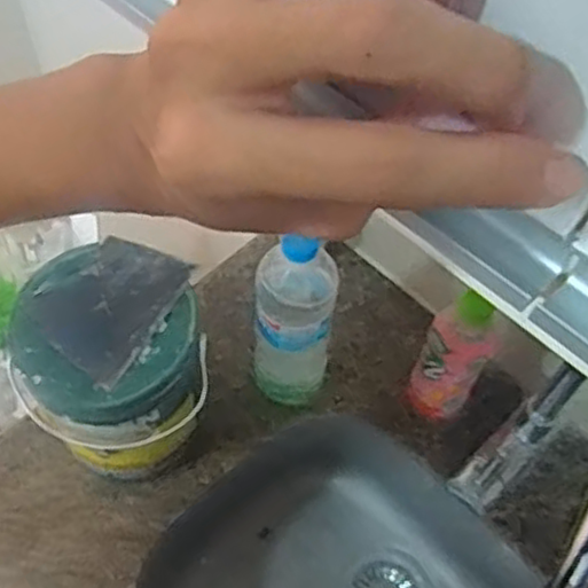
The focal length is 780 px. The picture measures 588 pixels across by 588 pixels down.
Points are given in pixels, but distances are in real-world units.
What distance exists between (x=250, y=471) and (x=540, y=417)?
0.422m

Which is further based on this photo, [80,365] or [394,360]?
[394,360]

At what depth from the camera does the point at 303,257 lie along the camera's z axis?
69.4cm

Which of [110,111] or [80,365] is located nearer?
[110,111]

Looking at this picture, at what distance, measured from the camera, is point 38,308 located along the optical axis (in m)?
0.723

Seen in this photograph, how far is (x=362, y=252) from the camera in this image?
101.3 centimetres

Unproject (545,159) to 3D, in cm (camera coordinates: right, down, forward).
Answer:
(5.1, -2.8, 16.6)

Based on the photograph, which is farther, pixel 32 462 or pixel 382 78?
pixel 32 462

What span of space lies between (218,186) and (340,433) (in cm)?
91.6

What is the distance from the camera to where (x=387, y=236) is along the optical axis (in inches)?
38.77

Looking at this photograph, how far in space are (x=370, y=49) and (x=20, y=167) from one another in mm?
141

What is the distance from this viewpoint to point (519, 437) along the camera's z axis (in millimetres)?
819

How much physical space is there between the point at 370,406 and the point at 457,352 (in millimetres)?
178

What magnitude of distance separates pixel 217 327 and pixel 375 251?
0.223 metres

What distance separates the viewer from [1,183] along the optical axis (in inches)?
9.52

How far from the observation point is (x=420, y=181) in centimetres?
15.6

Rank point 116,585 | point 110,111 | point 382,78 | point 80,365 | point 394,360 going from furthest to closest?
point 394,360
point 116,585
point 80,365
point 110,111
point 382,78

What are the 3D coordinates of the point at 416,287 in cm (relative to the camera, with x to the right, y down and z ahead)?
(15.0, -1.0, 98.9)

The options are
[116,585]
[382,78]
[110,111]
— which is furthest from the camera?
[116,585]

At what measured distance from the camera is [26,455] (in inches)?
34.40

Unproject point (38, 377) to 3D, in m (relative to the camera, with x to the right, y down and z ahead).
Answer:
(-0.230, 0.076, 0.683)

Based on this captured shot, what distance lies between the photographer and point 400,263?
0.989 meters

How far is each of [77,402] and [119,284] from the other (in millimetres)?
125
